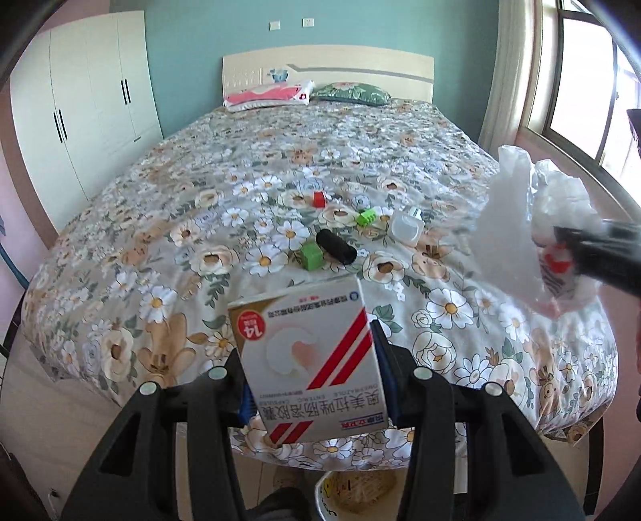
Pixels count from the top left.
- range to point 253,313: 7.2 cm.
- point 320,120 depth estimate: 110.6 cm.
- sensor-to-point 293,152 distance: 76.6 cm.
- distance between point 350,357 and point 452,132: 144.9 cm.
